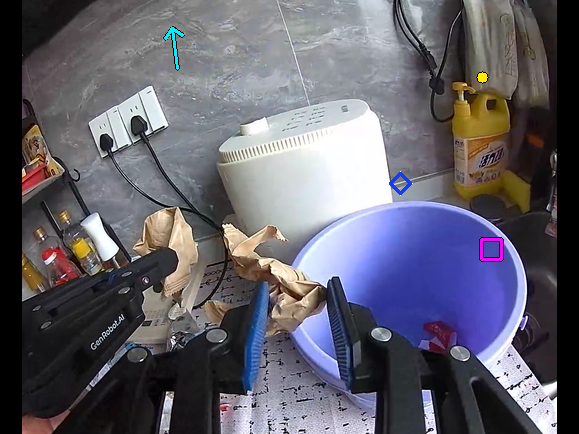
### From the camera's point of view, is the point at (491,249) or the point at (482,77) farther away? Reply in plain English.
The point at (482,77) is farther.

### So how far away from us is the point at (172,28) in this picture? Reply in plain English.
Depth: 356 mm.

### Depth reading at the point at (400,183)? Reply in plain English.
It's about 525 mm away.

